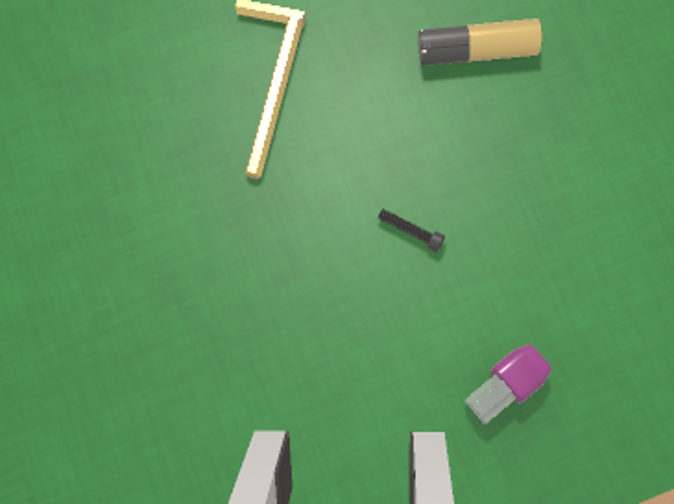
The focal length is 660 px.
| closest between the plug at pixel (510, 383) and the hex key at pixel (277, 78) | the plug |
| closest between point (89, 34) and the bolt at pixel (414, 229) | the bolt at pixel (414, 229) |
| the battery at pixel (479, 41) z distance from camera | 27.7 cm |
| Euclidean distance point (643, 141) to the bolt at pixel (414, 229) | 10.5 cm |
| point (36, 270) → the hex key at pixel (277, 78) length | 12.6 cm |
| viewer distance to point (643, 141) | 27.3 cm |
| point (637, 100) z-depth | 27.9 cm |
